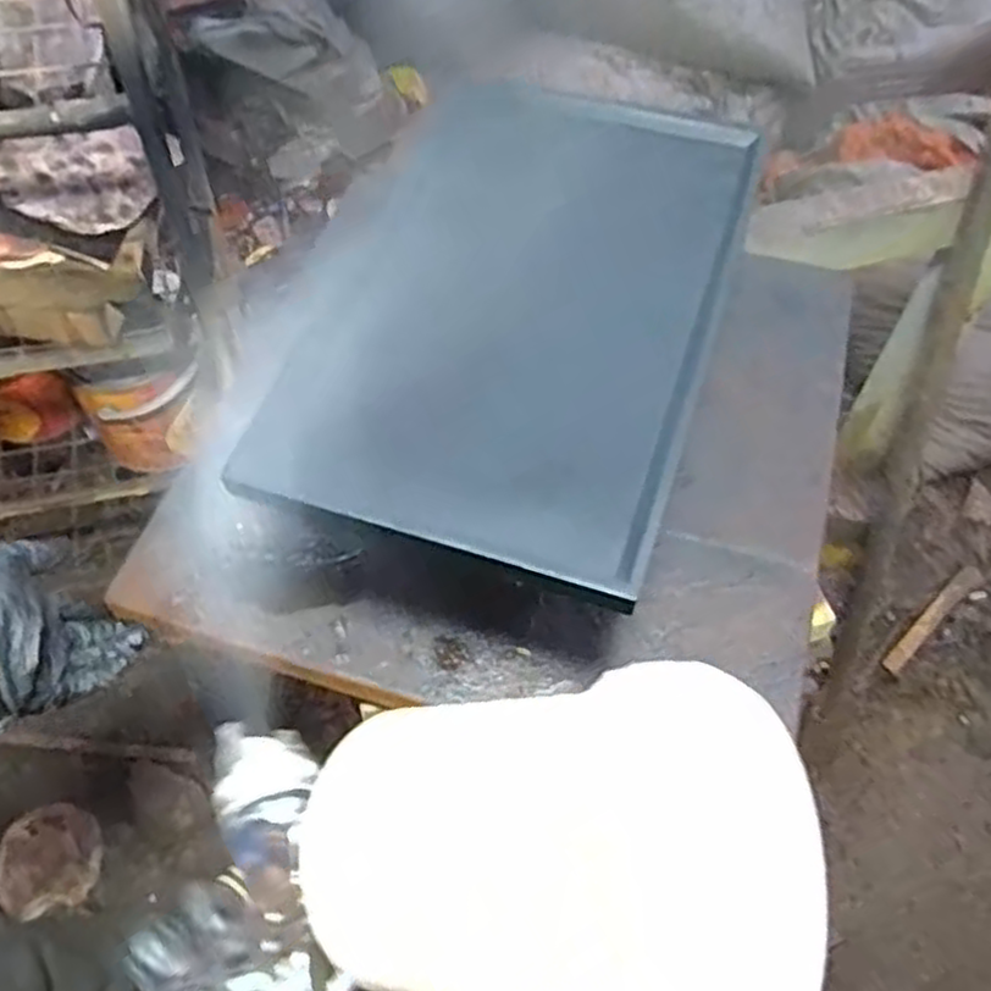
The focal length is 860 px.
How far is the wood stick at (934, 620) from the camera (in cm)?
149.5
